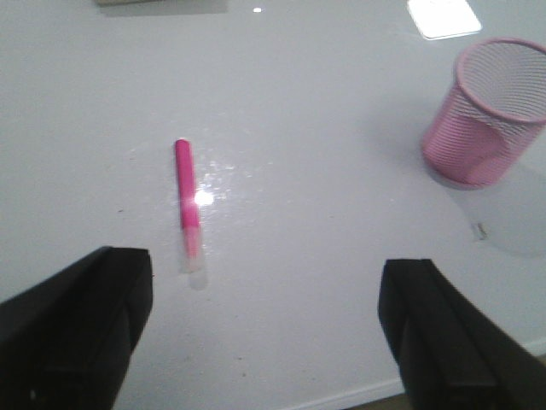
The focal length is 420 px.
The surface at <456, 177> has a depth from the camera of 15 inches.
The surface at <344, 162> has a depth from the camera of 16 inches.
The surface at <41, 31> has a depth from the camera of 20 inches.
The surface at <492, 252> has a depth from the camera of 14 inches.
